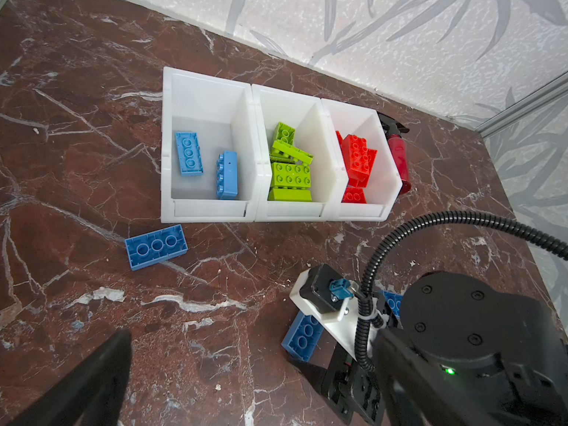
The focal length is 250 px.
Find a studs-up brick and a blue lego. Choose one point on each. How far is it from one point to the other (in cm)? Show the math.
Studs-up brick: at (291, 176), depth: about 36.8 cm
Blue lego: at (187, 142), depth: about 36.9 cm
Difference in the image plane: about 16.1 cm
Depth difference = 36.9 - 36.8 = 0.1 cm
Distance = sqrt(difference in the image plane^2 + depth difference^2) = sqrt(16.1^2 + 0.1^2) = 16.1 cm
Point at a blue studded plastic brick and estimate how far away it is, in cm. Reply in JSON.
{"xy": [153, 247], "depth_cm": 29.9}
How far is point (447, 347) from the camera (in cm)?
14.6
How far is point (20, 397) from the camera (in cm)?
22.5
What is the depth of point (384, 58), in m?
0.588
